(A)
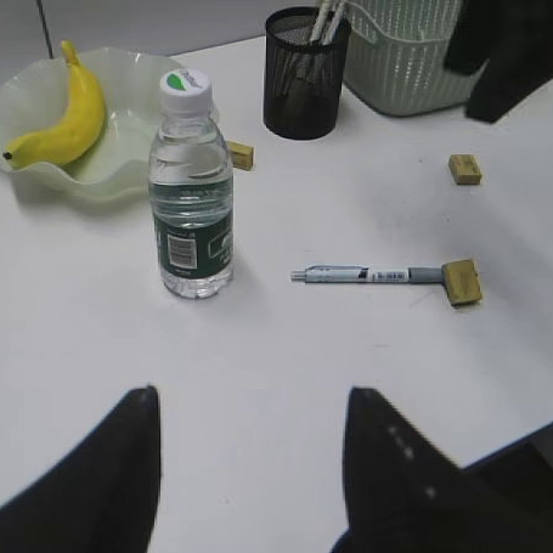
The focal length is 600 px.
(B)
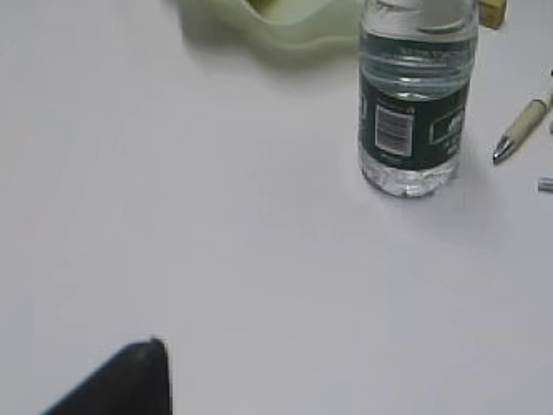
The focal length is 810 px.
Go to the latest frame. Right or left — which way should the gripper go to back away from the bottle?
Left
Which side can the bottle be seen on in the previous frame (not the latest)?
Left
